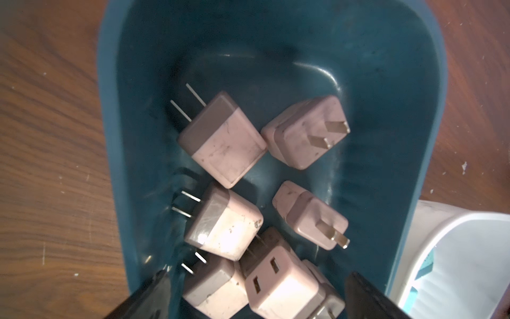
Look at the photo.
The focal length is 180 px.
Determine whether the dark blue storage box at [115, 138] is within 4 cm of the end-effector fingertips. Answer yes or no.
No.
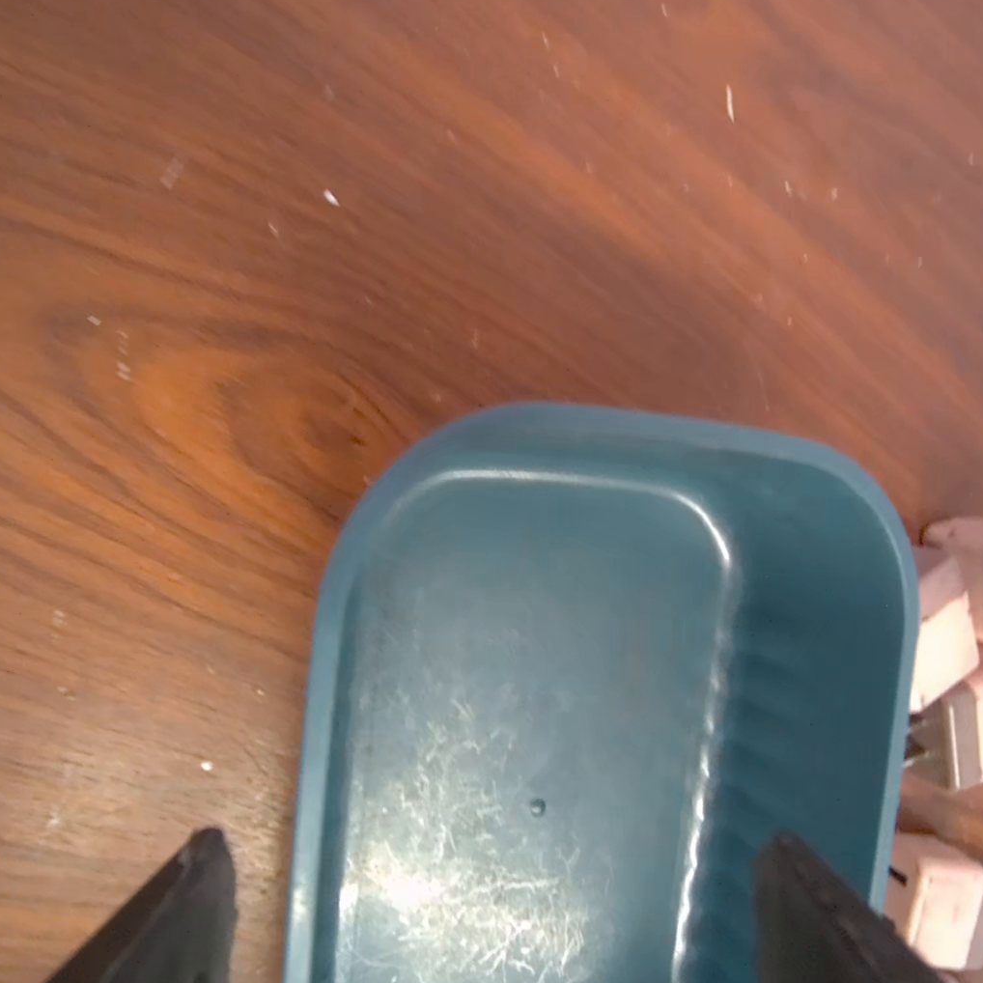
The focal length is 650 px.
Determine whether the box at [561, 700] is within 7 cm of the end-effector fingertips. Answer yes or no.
No.
